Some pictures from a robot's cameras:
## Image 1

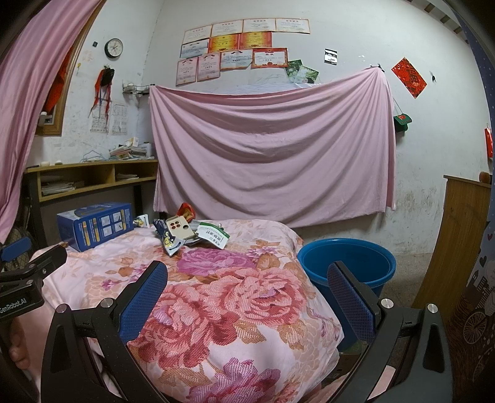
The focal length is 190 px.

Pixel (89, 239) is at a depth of 31 cm.
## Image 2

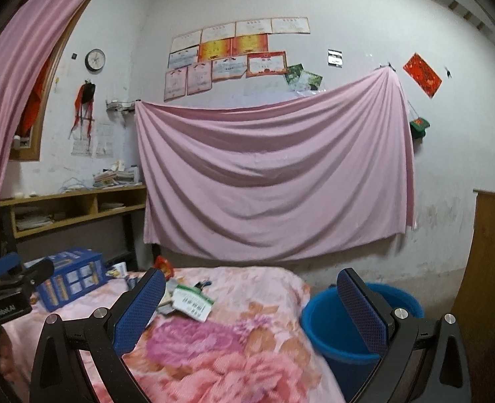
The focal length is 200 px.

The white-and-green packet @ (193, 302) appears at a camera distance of 29 cm.
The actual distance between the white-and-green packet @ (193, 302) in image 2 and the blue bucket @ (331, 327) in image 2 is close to 36 cm.
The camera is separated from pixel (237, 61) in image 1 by 116 cm.
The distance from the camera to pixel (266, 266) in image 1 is 31 cm.
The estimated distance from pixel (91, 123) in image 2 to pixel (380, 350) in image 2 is 167 cm.
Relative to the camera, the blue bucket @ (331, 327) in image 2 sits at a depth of 41 cm.
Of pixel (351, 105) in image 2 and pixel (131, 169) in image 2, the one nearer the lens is pixel (351, 105) in image 2.
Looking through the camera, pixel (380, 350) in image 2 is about 5 cm away.
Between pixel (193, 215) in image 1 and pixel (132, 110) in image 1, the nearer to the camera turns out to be pixel (193, 215) in image 1.
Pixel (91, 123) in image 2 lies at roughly 106 cm from the camera.
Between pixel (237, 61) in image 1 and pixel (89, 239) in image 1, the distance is 150 cm.
